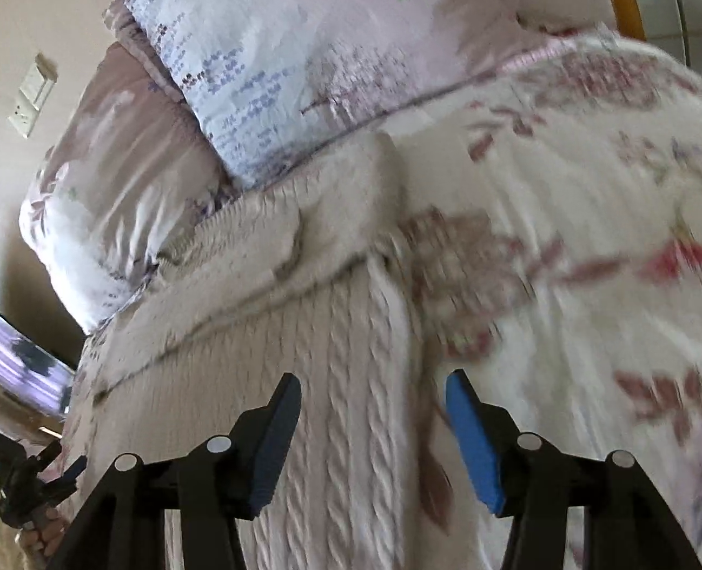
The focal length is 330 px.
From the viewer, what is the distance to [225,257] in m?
0.319

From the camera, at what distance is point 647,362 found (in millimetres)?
94

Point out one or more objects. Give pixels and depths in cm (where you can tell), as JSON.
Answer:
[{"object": "wall switch", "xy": [32, 94]}, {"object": "bedspread", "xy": [617, 223], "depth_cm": 13.2}, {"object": "sweater", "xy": [331, 375], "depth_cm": 17.2}]

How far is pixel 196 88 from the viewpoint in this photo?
1.106 feet

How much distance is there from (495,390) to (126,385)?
40.2 cm

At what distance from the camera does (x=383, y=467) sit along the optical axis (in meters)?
0.126

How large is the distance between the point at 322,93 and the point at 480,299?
0.294 meters

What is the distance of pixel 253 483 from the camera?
66mm

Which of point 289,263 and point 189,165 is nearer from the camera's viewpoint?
point 289,263

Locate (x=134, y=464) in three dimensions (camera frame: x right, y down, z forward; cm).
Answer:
(-5.5, 4.4, 6.2)

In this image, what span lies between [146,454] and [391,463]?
9.41 inches

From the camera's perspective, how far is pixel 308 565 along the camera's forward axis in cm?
11.3

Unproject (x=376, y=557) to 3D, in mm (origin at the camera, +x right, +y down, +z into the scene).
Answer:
(8, 112, 103)

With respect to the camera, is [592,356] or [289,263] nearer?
[592,356]

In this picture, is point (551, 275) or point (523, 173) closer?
point (551, 275)

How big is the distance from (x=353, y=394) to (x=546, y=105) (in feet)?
0.897

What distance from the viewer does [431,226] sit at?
0.208 metres

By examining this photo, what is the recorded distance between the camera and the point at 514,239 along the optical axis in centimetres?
16.5
